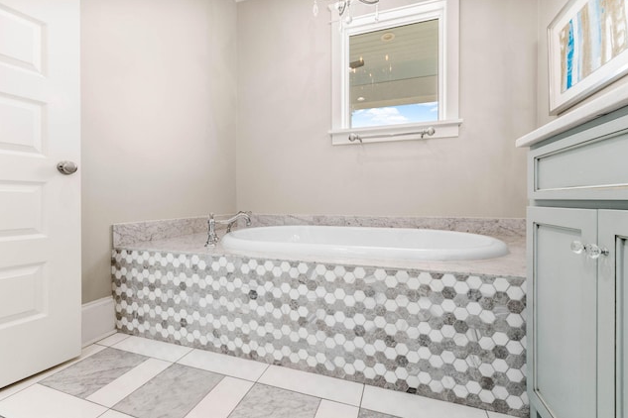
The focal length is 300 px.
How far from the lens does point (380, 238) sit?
2062 millimetres

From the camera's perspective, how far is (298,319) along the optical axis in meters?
1.26

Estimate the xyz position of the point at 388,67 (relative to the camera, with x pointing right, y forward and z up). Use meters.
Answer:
(0.58, 2.30, 1.10)

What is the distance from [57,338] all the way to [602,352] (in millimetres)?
1838

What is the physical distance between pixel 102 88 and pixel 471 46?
2333 millimetres

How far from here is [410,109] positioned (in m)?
2.25

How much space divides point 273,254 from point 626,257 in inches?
44.5

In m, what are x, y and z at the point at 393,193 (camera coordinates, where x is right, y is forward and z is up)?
(0.60, 2.23, 0.12)

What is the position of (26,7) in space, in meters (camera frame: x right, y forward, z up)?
(-1.14, 1.17, 0.80)

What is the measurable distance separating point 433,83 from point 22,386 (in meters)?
2.79

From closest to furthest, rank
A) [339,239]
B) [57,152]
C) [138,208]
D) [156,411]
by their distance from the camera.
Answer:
[156,411], [57,152], [138,208], [339,239]

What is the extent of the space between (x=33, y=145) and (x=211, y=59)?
1525 mm

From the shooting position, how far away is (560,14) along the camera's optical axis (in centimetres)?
162

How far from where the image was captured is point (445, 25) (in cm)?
209

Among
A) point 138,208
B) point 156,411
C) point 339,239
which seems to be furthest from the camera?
point 339,239

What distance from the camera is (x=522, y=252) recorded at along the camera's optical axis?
135 centimetres

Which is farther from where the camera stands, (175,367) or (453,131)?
(453,131)

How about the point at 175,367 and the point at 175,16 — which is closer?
the point at 175,367

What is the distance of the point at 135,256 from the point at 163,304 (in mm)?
307

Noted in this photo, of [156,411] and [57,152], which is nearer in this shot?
[156,411]

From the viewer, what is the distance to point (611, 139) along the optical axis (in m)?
0.57

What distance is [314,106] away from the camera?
2432 mm

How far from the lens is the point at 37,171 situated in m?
1.22
